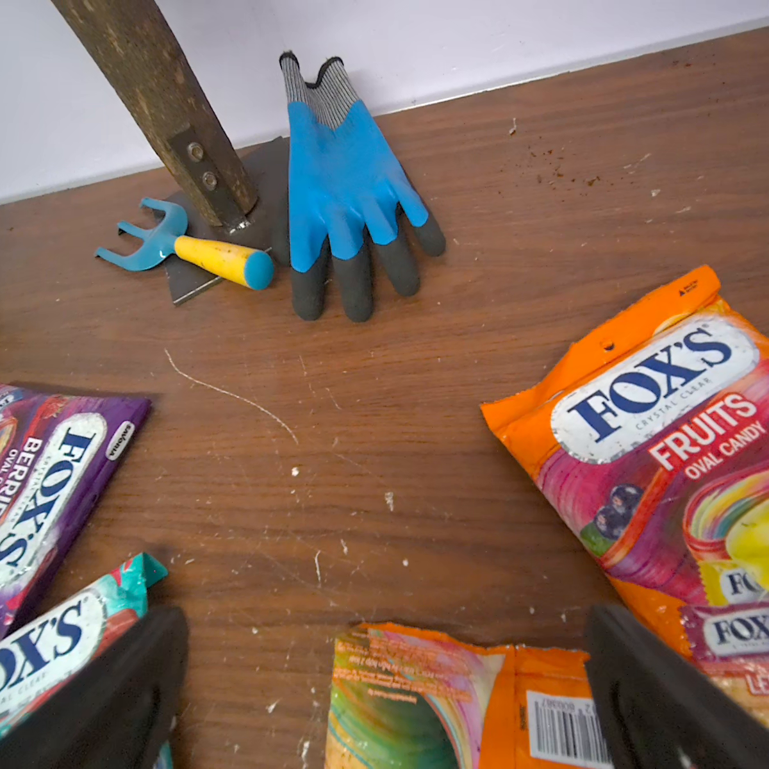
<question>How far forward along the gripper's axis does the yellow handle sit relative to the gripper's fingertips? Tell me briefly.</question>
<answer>Still 9.6 inches.</answer>
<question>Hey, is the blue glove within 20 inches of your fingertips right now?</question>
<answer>yep</answer>
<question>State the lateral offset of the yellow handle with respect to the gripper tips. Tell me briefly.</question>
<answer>3.7 inches to the left.</answer>
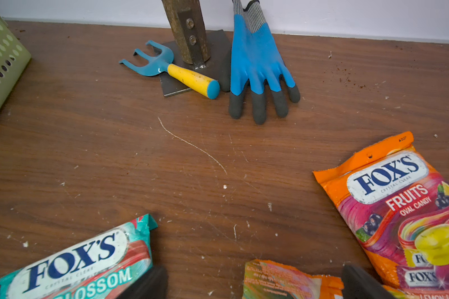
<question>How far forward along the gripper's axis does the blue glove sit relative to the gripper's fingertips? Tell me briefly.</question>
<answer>Still 11.0 inches.</answer>
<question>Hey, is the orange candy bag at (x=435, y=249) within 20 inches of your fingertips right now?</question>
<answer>yep</answer>
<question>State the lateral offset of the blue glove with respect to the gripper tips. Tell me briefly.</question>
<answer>0.6 inches to the right.</answer>
